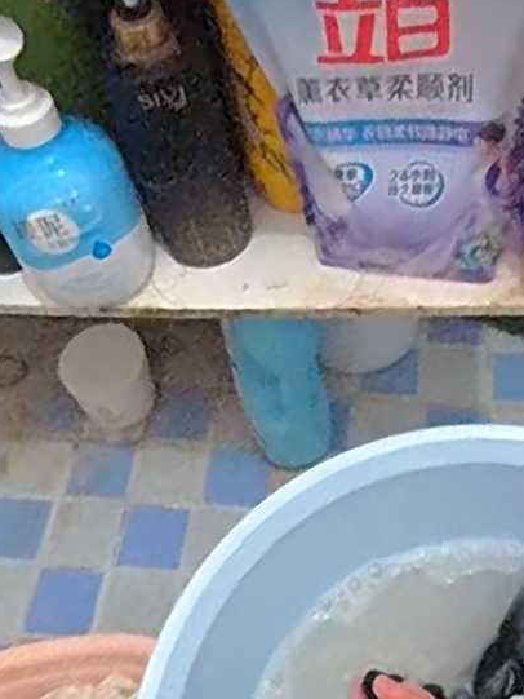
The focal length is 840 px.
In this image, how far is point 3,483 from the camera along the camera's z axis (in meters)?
0.92

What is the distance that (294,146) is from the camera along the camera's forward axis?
560 mm

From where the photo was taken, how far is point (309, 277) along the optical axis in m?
0.60

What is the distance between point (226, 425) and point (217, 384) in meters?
0.05

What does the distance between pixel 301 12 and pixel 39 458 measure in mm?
607

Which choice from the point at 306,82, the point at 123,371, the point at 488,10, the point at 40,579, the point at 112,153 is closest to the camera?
the point at 488,10

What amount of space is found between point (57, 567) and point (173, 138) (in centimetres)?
47.7

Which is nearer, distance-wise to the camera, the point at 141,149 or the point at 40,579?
the point at 141,149

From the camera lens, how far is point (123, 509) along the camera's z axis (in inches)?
35.06

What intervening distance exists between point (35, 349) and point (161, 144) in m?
0.48

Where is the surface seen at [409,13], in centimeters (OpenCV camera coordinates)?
(8.0, -17.9, 45.8)

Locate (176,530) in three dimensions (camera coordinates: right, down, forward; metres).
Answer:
(-0.088, 0.187, 0.868)

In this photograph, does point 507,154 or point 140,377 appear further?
point 140,377

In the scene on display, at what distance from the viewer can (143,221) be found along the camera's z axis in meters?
0.60

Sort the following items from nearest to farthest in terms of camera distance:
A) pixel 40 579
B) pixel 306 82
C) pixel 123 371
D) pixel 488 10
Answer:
pixel 488 10 → pixel 306 82 → pixel 40 579 → pixel 123 371

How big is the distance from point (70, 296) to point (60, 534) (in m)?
0.37

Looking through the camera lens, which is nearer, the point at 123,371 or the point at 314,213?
the point at 314,213

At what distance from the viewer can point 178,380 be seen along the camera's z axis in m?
0.96

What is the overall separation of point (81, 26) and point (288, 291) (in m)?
0.21

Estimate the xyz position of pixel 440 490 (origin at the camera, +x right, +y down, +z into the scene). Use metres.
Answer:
(0.129, 0.102, 0.596)

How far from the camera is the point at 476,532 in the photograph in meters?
0.59

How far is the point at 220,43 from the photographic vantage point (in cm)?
53.8

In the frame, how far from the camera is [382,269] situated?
1.894ft
